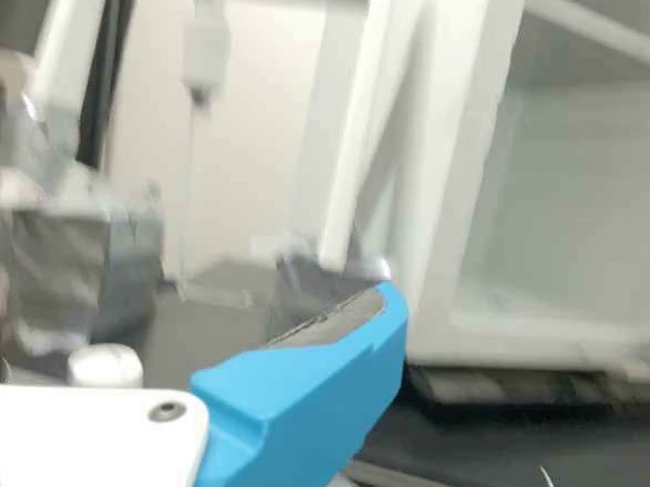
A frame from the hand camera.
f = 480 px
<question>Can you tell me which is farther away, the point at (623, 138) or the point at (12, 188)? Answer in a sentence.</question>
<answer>The point at (623, 138) is more distant.</answer>
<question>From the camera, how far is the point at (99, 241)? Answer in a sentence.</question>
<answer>It's roughly 410 mm from the lens.</answer>
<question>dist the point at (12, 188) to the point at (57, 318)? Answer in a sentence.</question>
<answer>I'd say 115 mm.</answer>
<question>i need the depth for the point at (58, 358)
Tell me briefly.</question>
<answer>About 407 mm.</answer>
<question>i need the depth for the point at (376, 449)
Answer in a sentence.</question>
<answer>The depth is 336 mm.</answer>
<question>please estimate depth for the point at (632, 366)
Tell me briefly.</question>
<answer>Approximately 514 mm.</answer>
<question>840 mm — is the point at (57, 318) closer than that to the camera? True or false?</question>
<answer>true</answer>
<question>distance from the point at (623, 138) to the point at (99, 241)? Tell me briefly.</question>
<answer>Close to 557 mm.</answer>
